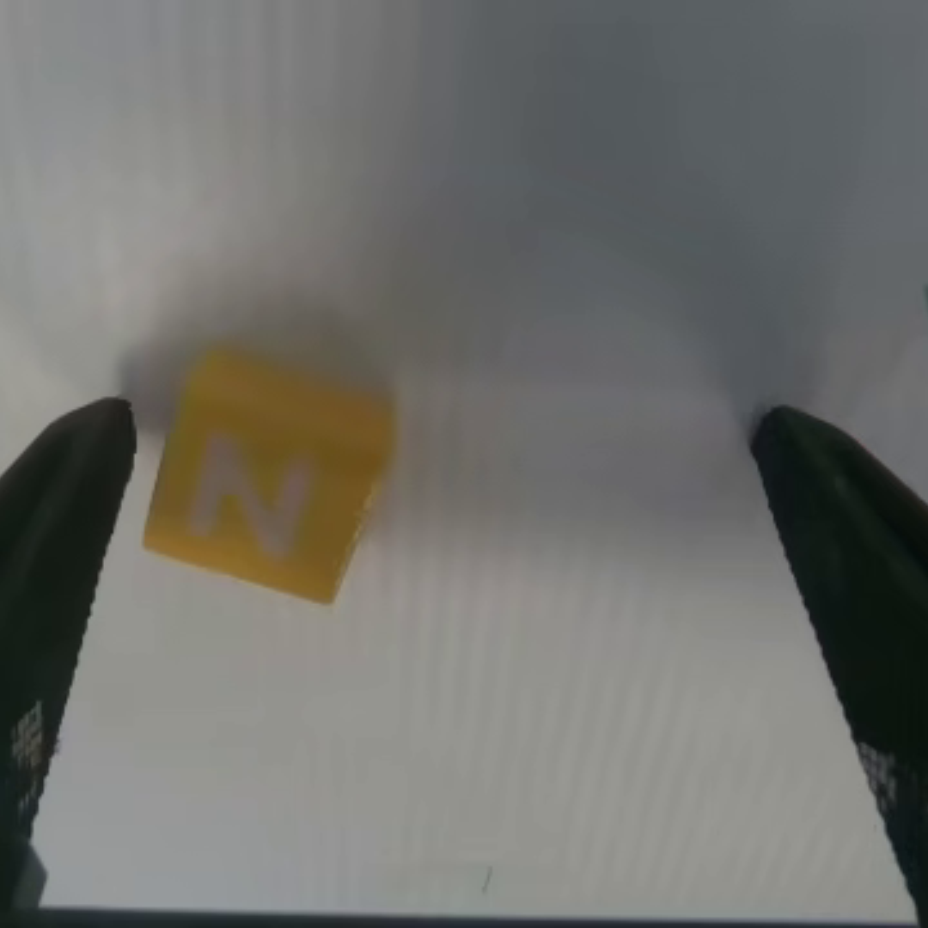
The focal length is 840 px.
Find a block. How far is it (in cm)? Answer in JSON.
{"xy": [282, 436], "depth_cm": 11.0}
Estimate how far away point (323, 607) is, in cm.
14.4
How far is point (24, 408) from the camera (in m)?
0.13
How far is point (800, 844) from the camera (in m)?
0.16
